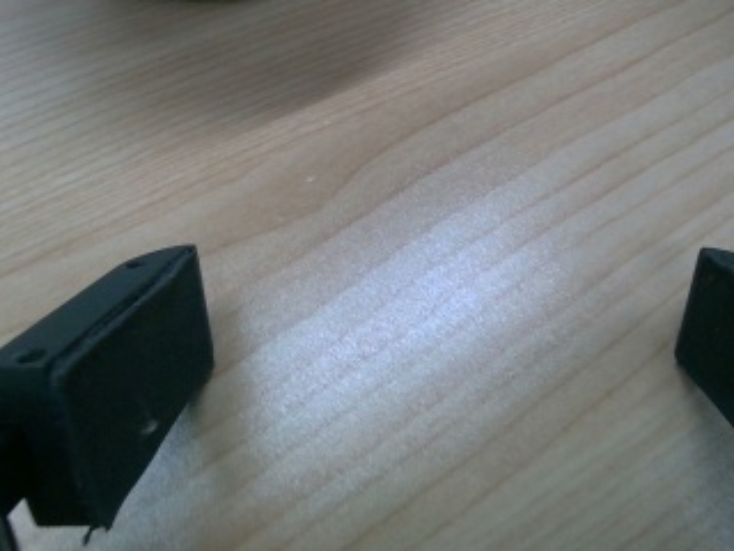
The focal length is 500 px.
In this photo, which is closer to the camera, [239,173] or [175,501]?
[175,501]

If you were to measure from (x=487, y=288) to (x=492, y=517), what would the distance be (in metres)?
0.043

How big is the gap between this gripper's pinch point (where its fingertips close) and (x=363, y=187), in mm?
31

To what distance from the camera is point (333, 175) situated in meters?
0.116

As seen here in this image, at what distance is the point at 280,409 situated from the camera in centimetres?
9.6

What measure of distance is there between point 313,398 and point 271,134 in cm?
6.4

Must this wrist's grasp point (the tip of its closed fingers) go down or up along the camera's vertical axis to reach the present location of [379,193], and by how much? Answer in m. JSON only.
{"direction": "up", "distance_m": 0.020}

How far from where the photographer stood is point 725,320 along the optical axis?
0.074 meters

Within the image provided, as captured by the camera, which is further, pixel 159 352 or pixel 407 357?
pixel 407 357

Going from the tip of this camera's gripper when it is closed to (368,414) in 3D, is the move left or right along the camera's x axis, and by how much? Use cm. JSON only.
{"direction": "left", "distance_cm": 2.0}

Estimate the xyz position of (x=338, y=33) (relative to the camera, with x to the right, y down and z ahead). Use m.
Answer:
(-0.007, -0.064, 0.134)

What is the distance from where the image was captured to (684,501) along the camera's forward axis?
84 mm

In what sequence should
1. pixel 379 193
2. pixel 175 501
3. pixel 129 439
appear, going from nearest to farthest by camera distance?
pixel 129 439 → pixel 175 501 → pixel 379 193

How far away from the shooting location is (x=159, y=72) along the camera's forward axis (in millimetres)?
131

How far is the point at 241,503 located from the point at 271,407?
1.7 centimetres

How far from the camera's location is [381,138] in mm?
119

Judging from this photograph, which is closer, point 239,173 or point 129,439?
point 129,439

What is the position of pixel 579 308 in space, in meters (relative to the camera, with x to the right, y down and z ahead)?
(0.044, 0.007, 0.099)

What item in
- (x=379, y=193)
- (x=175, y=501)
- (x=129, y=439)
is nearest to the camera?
(x=129, y=439)

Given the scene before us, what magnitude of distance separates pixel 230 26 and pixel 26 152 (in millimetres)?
59

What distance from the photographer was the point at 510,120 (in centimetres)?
11.9

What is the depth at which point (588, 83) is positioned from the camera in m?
0.122

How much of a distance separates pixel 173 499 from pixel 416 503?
43 millimetres

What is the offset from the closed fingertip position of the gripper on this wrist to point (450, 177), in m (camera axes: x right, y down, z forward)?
(-0.001, -0.024, 0.003)

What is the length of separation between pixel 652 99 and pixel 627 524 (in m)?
0.099

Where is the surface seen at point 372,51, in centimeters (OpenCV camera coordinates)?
(0.2, -5.8, 13.0)

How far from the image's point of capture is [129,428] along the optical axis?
71 millimetres
